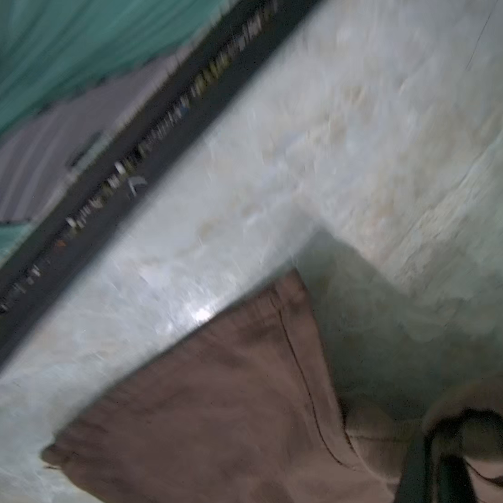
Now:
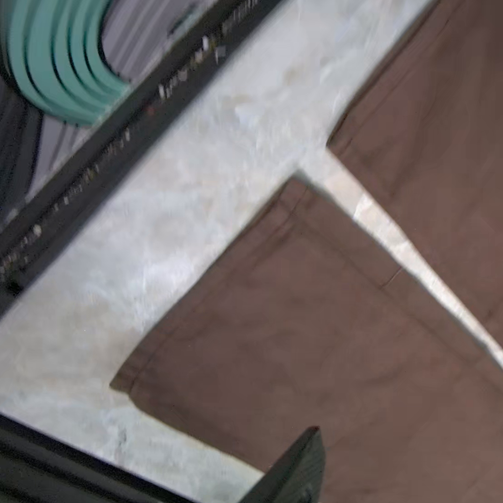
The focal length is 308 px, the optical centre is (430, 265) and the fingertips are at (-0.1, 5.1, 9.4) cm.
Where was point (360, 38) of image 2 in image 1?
[291, 182]
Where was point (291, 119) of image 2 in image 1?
[209, 275]
